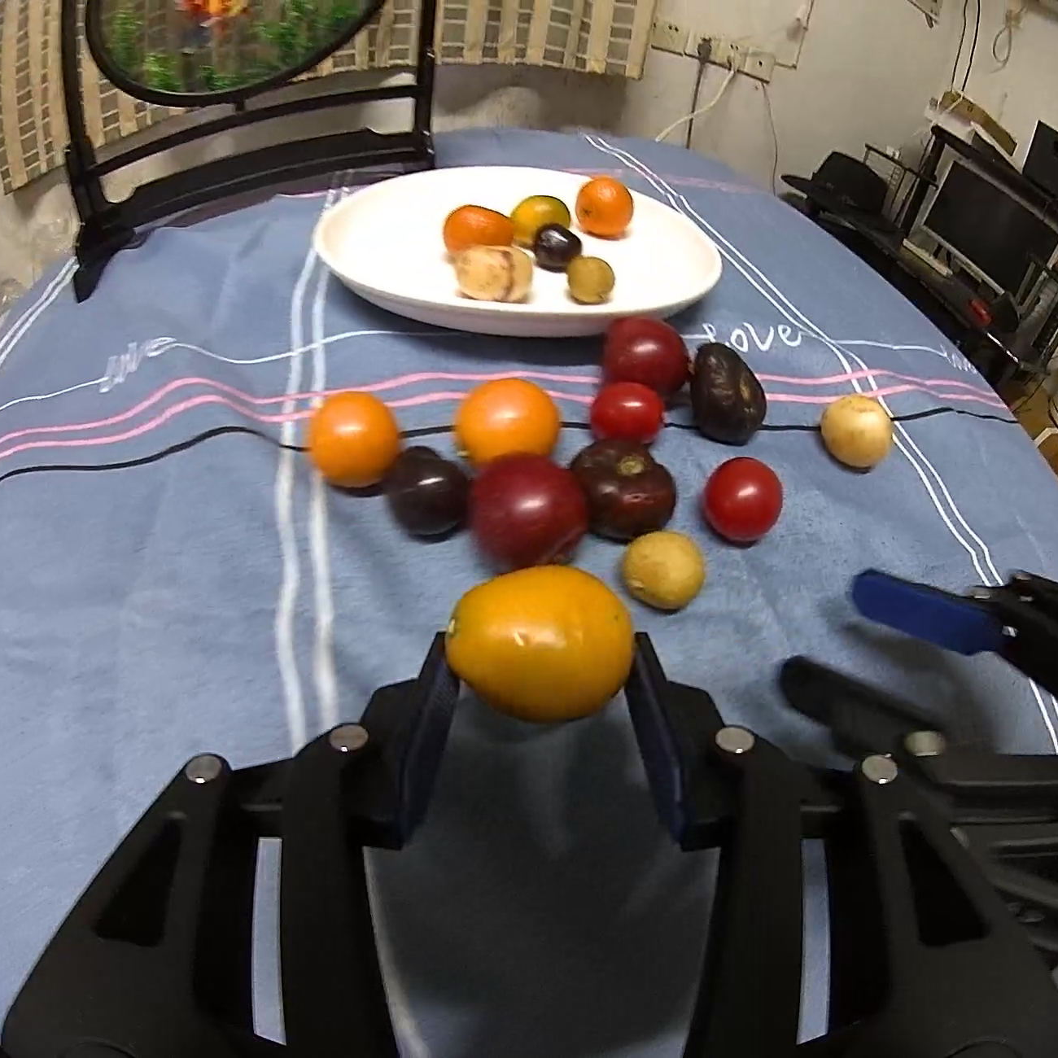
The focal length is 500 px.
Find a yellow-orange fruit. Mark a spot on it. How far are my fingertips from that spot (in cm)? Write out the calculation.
Where the fingertips would meet: pixel (537, 646), depth ≈ 13.1 cm
Yellow-orange fruit: pixel (539, 642), depth ≈ 9.9 cm
Ahead = object depth - fingertip depth = 9.9 - 13.1 = -3.2 cm
Right of the fingertips ≈ 0.1 cm
Down from the fingertips ≈ -0.9 cm
Total distance = √(ahead² + right² + down²) = √((-3.2)² + 0.1² + (-0.9)²) = 3.3 cm
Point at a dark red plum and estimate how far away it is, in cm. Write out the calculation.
Location: (528, 512)
Opposite edges: (469, 522), (586, 498)
Size in pixels = √((586 - 469)² + (522 - 498)²) = 119 px
True size ≈ 3.7 cm
Distance = focal length · true size / size in pixels = 500 · 3.7 / 119 = 15.5 cm
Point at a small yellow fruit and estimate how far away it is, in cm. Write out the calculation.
Location: (662, 570)
Opposite edges: (621, 560), (704, 580)
Size in pixels = √((704 - 621)² + (580 - 560)²) = 85 px
True size ≈ 2.8 cm
Distance = focal length · true size / size in pixels = 500 · 2.8 / 85 = 16.5 cm
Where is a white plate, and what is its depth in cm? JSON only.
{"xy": [376, 243], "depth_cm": 28.2}
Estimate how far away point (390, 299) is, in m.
0.214
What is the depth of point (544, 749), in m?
0.134
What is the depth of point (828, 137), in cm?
92.2
